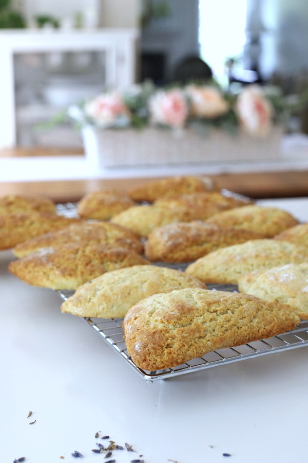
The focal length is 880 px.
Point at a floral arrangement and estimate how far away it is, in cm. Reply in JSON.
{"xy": [185, 108], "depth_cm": 226.0}
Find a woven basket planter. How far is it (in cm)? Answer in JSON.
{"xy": [175, 147], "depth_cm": 231.1}
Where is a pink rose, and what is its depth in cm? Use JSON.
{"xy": [254, 111], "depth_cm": 228.5}
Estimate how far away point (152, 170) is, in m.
2.29
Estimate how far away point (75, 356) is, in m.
1.36
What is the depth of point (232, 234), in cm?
156.6
